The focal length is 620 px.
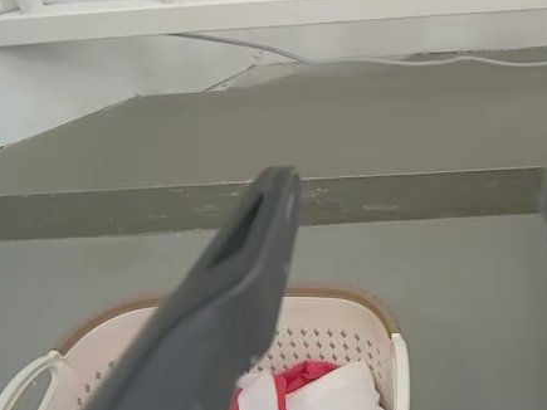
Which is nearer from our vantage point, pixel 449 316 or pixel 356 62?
pixel 449 316

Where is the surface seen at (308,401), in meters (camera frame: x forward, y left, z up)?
(0.552, -0.033, -0.167)

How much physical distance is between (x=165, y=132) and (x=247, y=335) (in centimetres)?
86.9

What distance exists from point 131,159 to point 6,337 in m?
0.260

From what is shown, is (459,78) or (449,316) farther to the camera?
(459,78)

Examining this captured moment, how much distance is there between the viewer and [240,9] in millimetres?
789

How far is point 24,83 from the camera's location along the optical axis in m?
0.954

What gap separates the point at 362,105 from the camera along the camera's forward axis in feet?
2.932

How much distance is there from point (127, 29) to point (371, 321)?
20.94 inches

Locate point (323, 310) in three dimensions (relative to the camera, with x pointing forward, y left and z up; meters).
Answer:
(0.545, -0.045, -0.090)

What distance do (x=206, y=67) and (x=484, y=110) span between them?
1.643ft

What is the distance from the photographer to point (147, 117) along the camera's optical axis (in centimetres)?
98.6

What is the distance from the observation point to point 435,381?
59.7cm

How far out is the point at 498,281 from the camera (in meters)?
0.671

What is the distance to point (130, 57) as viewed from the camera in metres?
1.016

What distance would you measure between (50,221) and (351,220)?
40.0 cm

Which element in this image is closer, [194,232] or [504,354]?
[504,354]

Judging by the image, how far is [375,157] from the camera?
782mm

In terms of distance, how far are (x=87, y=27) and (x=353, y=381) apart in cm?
57.7

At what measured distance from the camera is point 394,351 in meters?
0.460

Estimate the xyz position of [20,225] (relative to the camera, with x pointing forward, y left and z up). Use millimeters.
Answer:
(910, 329, -24)
